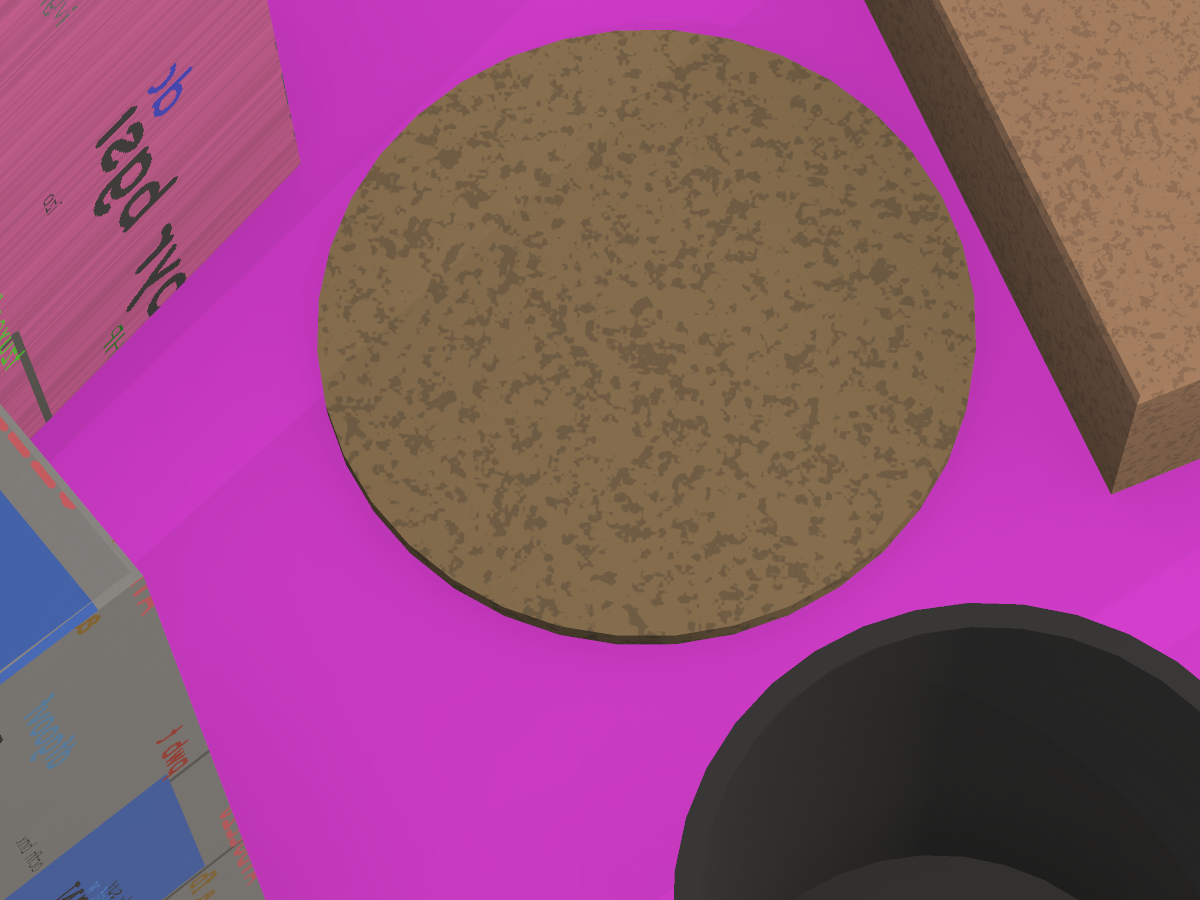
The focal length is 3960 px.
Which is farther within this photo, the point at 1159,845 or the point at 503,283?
the point at 503,283

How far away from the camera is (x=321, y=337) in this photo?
58.6 cm

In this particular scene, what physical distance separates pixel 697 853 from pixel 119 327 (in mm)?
167

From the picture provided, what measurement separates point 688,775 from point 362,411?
0.07 meters

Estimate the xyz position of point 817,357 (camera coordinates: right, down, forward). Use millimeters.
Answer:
(32, -14, 584)

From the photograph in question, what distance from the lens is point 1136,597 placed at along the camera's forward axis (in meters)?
0.57

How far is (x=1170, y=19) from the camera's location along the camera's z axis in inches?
22.30

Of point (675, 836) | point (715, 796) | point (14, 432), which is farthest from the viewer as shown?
point (675, 836)

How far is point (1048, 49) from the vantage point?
56.5 centimetres

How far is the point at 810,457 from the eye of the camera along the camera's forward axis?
57.8 cm

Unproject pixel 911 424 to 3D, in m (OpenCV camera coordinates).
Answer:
(0.046, -0.004, 0.580)

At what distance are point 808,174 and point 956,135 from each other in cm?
2.4

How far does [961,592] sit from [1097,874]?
5.4cm

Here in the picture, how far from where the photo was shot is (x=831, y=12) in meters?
0.61

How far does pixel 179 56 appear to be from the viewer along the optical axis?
1.771 feet

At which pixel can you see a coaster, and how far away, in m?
(646, 336), 0.585 m

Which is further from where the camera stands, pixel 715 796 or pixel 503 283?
pixel 503 283

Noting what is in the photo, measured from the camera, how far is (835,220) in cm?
59.2
